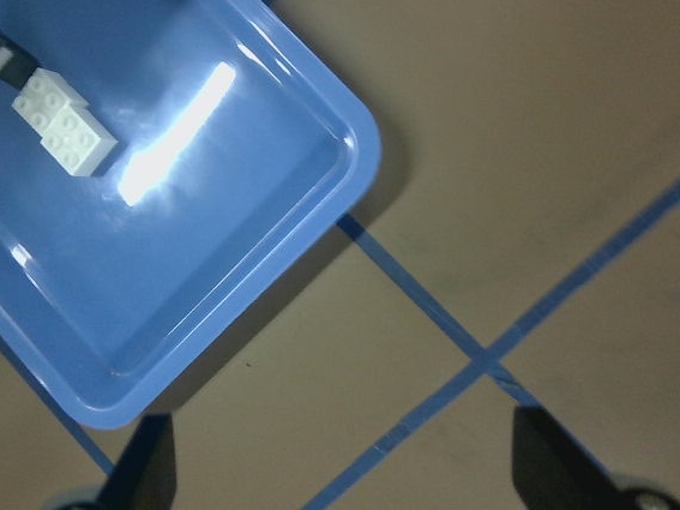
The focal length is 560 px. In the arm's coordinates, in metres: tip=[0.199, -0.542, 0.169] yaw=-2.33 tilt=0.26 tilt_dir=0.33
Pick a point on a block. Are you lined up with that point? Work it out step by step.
Block: pixel (78, 143)
Going straight down, the gripper lands at: (387, 320)
Offset right in the image ≈ -0.187 m
Offset up in the image ≈ 0.112 m
Image right, in the arm's axes = (cos(yaw), sin(yaw)) = (cos(-2.33), sin(-2.33)) = (-0.688, -0.725)
Image up, in the arm's axes = (-sin(yaw), cos(yaw)) = (0.725, -0.688)
Move = offset right * image right + offset up * image up = -0.187 * (-0.688, -0.725) + 0.112 * (0.725, -0.688) = (0.210, 0.059) m
New position = tip + move = (0.199, -0.542) + (0.210, 0.059) = (0.409, -0.483) m
Length of the move = sqrt(0.210^2 + 0.059^2) = 0.218 m
Lined up (within 0.02 m)? 0.218 >= 0.02, so no
